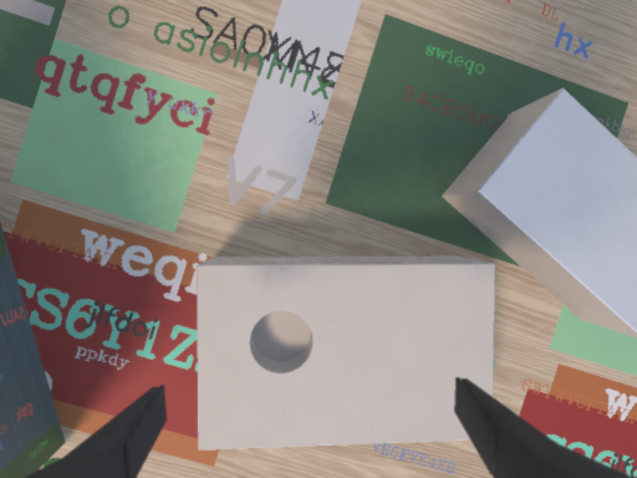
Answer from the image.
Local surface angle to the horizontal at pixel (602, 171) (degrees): 0
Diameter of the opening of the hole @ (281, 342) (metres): 0.031
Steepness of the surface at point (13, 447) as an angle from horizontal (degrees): 90
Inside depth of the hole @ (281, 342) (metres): 0.019
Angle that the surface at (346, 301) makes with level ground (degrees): 0
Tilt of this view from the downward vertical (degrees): 5
